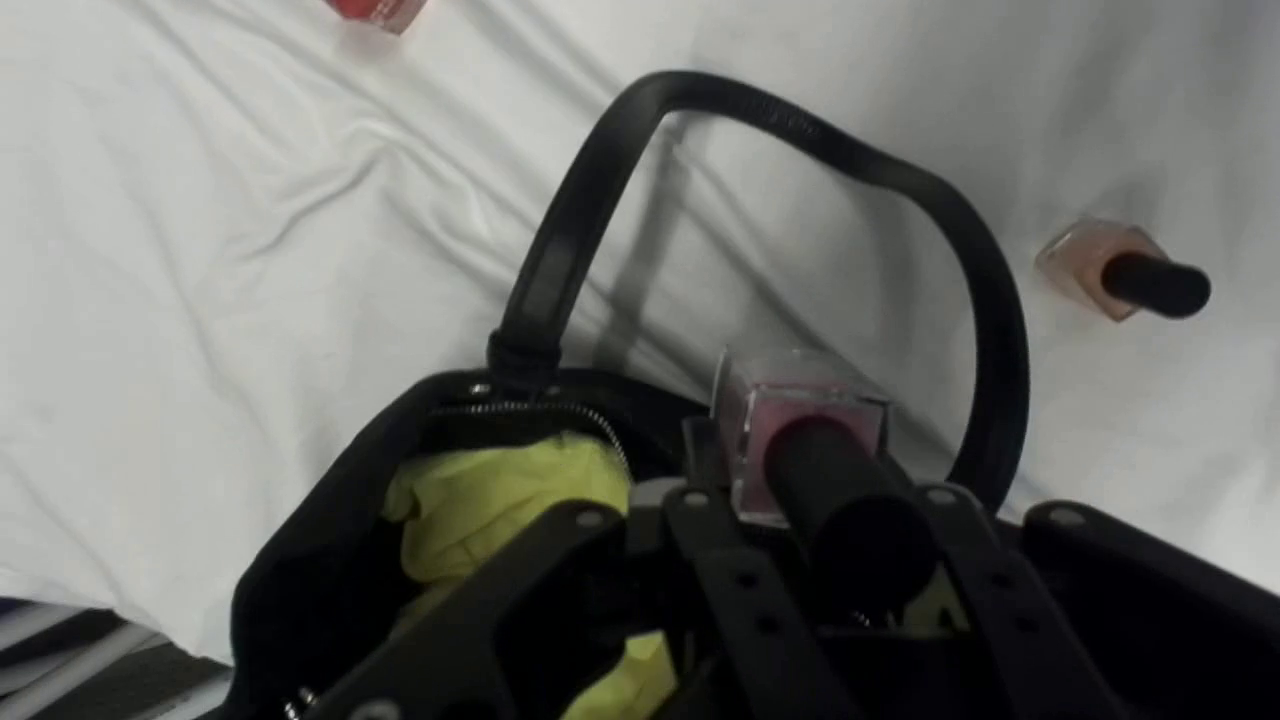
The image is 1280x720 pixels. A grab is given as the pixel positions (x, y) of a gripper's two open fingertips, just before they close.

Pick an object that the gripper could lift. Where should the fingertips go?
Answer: [[922, 308], [1049, 293]]

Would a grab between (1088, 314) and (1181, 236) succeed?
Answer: Yes

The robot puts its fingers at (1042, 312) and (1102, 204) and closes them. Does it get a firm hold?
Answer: No

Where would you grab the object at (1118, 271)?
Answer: [[1104, 333], [1162, 223]]

